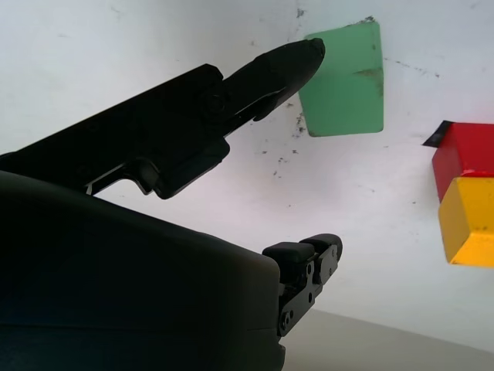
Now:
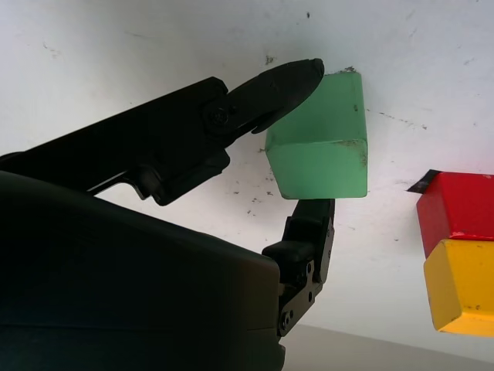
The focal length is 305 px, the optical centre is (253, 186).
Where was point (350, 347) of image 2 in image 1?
[369, 334]
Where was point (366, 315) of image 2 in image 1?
[385, 296]
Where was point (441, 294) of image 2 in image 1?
[453, 227]
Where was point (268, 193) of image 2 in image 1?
[294, 152]
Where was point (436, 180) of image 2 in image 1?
[450, 131]
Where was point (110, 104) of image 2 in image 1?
[160, 63]
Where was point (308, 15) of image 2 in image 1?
out of view
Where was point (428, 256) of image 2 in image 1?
[441, 200]
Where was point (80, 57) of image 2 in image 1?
[140, 18]
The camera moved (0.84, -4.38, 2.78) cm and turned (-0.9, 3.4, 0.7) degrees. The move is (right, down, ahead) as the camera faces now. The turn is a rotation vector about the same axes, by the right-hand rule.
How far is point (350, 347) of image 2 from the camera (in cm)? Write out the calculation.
Same point in image 1: (369, 334)
Lens distortion: small
Corrected for the turn = (369, 334) rotated by (0.9, -3.4, -0.7) degrees = (350, 324)
Disparity in y = 324 - 347 = -23 px
Pixels from centre = 324 - 186 = 138 px
Depth = (focal length × move down - pixels from centre × move ahead) / disparity = (305 × (-4.38) - 138 × 2.78) / (-23) = (-1335.9 - 383.64) / (-23) = -1719.54 / (-23) = 74.8 cm
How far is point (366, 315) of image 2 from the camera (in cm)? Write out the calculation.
Same point in image 1: (385, 296)
Lens distortion: small
Corrected for the turn = (385, 296) rotated by (0.9, -3.4, -0.7) degrees = (365, 287)
Disparity in y = 287 - 315 = -28 px
Pixels from centre = 287 - 186 = 101 px
Depth = (focal length × move down - pixels from centre × move ahead) / disparity = (305 × (-4.38) - 101 × 2.78) / (-28) = (-1335.9 - 280.78) / (-28) = -1616.68 / (-28) = 57.7 cm
